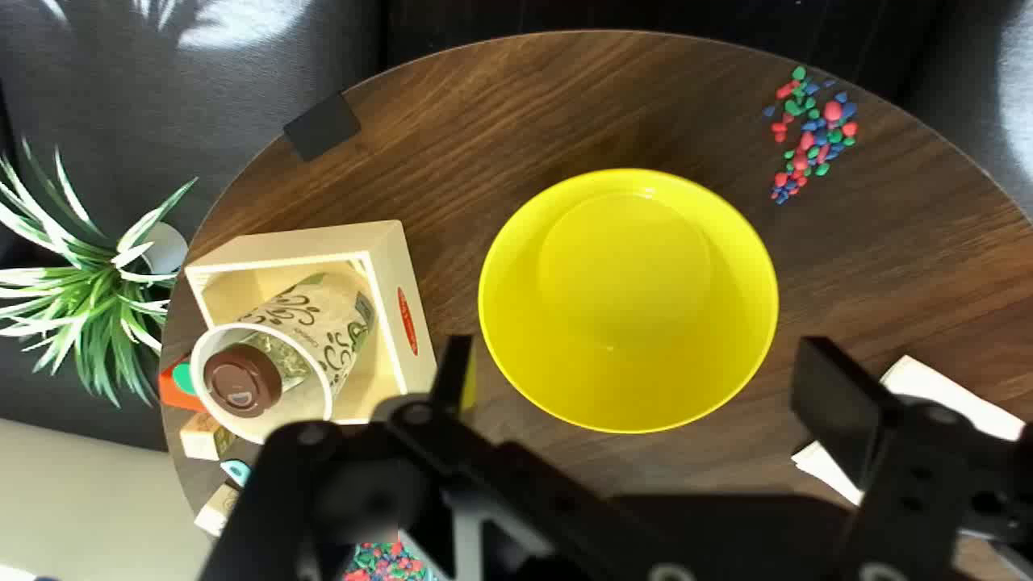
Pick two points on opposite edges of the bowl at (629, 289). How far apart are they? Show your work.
Actual span: about 17.3 cm
Edge pixels: (478, 300), (777, 300)
Span in the image = 777 - 478 = 299 px
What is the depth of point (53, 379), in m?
1.52
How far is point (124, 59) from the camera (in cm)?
104.6
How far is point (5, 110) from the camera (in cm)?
113.4
